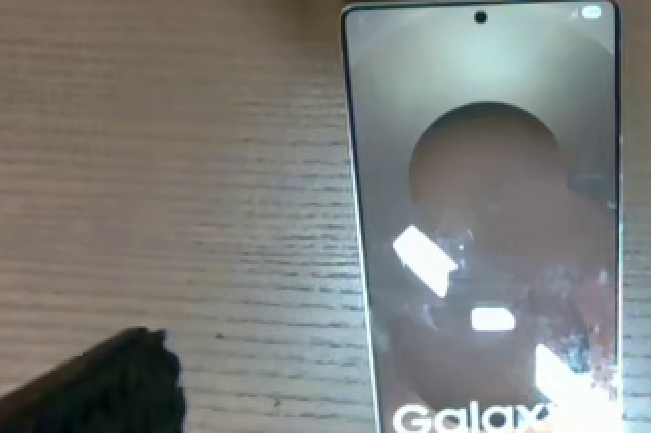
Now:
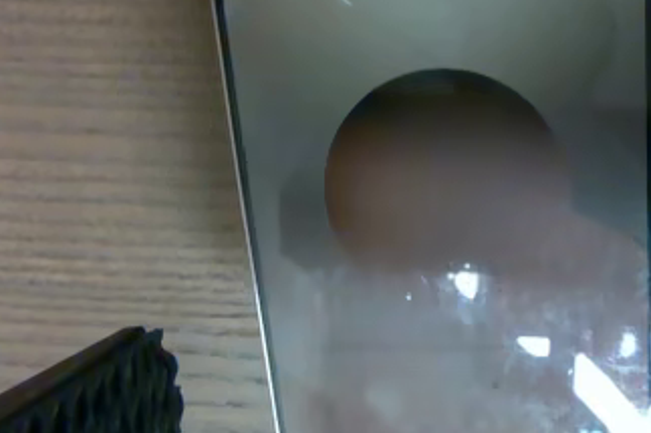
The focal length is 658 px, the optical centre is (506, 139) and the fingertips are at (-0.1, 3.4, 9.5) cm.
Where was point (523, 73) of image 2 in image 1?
[539, 104]
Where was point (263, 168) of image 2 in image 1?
[369, 165]
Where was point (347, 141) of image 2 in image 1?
[425, 148]
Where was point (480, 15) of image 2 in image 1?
[512, 68]
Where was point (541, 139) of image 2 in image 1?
[547, 143]
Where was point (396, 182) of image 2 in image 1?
[456, 173]
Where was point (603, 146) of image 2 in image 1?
[586, 147]
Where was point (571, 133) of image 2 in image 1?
[567, 139]
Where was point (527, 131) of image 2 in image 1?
[539, 139]
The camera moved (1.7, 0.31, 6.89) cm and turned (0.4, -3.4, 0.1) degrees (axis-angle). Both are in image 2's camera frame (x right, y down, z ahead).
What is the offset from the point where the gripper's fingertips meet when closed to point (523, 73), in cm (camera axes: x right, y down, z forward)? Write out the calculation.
In image 1: (539, 104)
Lens distortion: small
With the camera's turn undone = (539, 104) rotated by (-0.4, 3.4, -0.1) degrees = (578, 108)
Parallax in x = 578 − 523 = 55 px
Pixels from centre = 578 − 506 = 72 px
Depth = (focal length × move right − pixels from centre × move ahead) ÷ parallax = (658 × 1.7 − 72 × 6.89) ÷ 55 = (1118.6 − 496.08) ÷ 55 = 622.52 ÷ 55 = 11.3 cm
Right of the camera = (x − centre x) × depth ÷ focal length = (523 − 506) × 11.3 ÷ 658 = 0.3 cm
Down from the camera = (y − centre y) × depth ÷ focal length = (73 − 139) × 11.3 ÷ 658 = -1.1 cm
Offset = (right, down, depth) − fingertips = (0.3, -1.1, 11.3) − (-0.1, 3.4, 9.5) = (0.4, -4.5, 1.8) cm
Is that point where the fingertips would close? no
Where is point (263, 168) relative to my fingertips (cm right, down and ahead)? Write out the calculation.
In image 1: (369, 165)
Lens distortion: small
With the camera's turn undone = (369, 165) rotated by (-0.4, 3.4, -0.1) degrees = (409, 170)
Parallax in x = 409 − 263 = 146 px
Pixels from centre = 409 − 506 = -97 px
Depth = (focal length × move right − pixels from centre × move ahead) ÷ parallax = (658 × 1.7 − (-97) × 6.89) ÷ 146 = (1118.6 − (-668.33)) ÷ 146 = 1786.93 ÷ 146 = 12.2 cm
Right of the camera = (x − centre x) × depth ÷ focal length = (263 − 506) × 12.2 ÷ 658 = -4.5 cm
Down from the camera = (y − centre y) × depth ÷ focal length = (168 − 139) × 12.2 ÷ 658 = 0.5 cm
Offset = (right, down, depth) − fingertips = (-4.5, 0.5, 12.2) − (-0.1, 3.4, 9.5) = (-4.4, -2.9, 2.7) cm
Is that point where the fingertips would close? no
